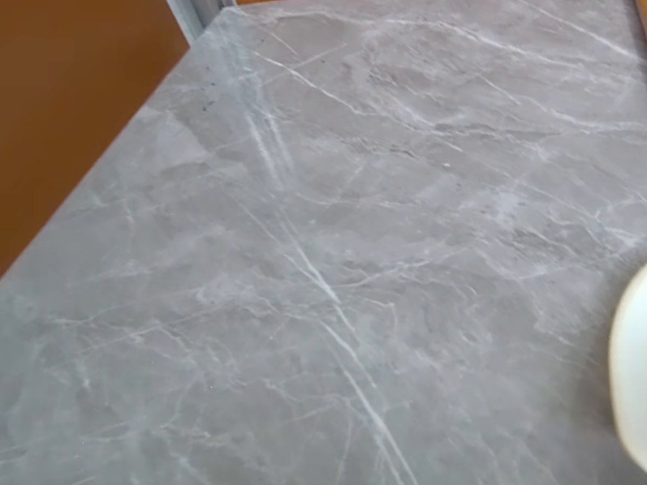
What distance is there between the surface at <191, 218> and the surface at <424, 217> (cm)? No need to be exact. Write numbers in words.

twelve centimetres

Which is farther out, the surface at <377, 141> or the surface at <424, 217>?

the surface at <377, 141>

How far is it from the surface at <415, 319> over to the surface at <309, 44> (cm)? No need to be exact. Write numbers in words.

twenty-four centimetres

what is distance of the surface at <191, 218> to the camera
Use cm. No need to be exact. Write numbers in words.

twenty-nine centimetres

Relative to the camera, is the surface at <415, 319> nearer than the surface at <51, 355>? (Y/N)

Y

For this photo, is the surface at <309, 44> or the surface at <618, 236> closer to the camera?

the surface at <618, 236>

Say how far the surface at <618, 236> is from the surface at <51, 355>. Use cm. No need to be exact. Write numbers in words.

twenty-four centimetres

